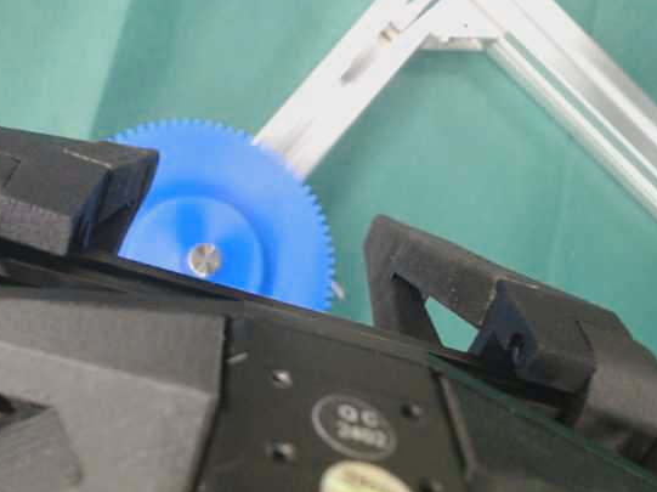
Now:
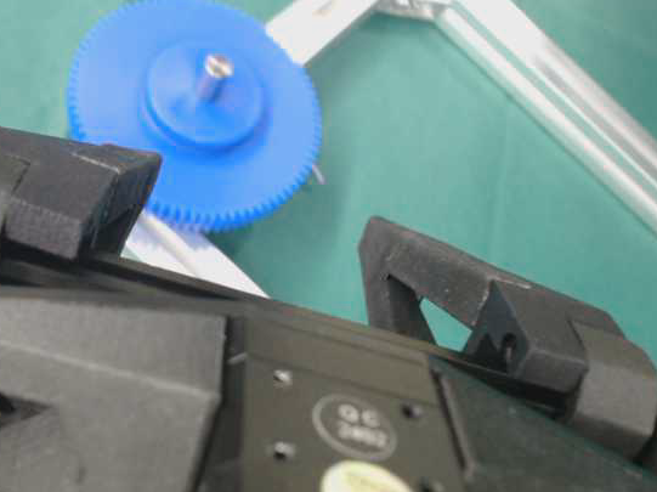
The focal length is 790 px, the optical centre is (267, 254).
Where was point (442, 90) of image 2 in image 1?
[491, 141]
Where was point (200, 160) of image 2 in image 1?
hidden
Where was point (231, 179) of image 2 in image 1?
hidden
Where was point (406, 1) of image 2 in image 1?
[449, 40]
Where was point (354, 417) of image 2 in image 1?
moved
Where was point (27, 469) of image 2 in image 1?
moved
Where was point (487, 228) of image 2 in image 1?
hidden
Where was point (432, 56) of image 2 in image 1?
[480, 96]
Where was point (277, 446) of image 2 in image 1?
moved
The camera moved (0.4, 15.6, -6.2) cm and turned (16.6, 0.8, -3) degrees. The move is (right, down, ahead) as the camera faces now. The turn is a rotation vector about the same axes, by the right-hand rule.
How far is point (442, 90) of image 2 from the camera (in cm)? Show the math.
Same point in image 1: (491, 141)
Lens distortion: small
Corrected for the turn = (491, 141) rotated by (-16.6, -0.8, 3) degrees = (479, 383)
Disparity in y = 383 - 90 = 293 px
Pixels from centre = 383 - 254 = 129 px
Depth = (focal length × move down - pixels from centre × move ahead) / disparity = (790 × 15.6 - 129 × (-6.2)) / 293 = (12324 - (-799.8)) / 293 = 13123.8 / 293 = 44.8 cm
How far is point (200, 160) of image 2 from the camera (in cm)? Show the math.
Same point in image 1: hidden, so can't triangulate
Depth by eye ≈ 34.7 cm
